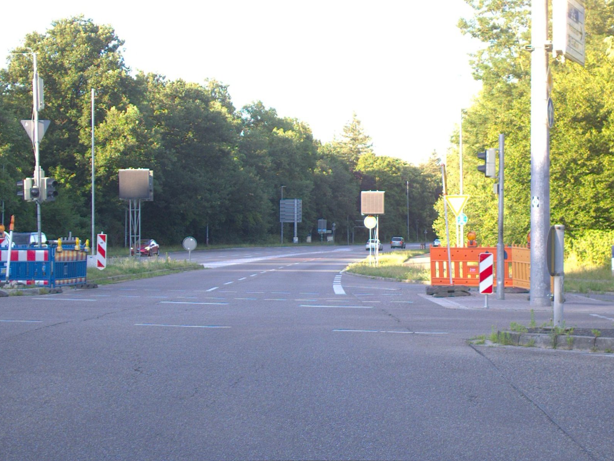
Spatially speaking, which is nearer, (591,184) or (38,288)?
(38,288)

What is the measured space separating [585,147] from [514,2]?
2208 centimetres

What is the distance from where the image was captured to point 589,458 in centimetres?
811

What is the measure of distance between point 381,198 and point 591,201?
15.2 meters

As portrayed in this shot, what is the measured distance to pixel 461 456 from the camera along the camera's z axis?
8.20 m

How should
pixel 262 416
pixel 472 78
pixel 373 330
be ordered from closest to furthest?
1. pixel 262 416
2. pixel 373 330
3. pixel 472 78

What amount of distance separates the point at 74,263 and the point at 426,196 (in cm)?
1597

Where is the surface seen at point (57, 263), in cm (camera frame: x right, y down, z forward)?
(-657, 87, 3457)

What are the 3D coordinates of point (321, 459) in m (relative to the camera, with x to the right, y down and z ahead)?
(0.09, 1.40, 8.11)

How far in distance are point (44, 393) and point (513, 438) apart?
4.34 meters

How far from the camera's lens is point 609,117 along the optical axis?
53029 mm

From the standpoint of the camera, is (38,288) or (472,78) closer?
(38,288)

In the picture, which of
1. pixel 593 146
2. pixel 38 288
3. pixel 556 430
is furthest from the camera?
pixel 593 146

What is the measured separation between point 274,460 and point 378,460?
0.64 m

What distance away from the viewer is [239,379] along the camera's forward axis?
473 inches

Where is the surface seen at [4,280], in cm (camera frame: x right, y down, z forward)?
(-712, 117, 3097)

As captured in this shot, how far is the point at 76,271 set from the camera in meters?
31.9

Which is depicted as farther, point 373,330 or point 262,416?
point 373,330

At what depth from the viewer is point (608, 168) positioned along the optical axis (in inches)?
2055

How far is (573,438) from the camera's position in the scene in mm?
8885

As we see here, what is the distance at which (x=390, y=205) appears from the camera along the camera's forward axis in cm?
6379

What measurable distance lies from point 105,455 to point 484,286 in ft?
56.1

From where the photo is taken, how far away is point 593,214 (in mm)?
50576
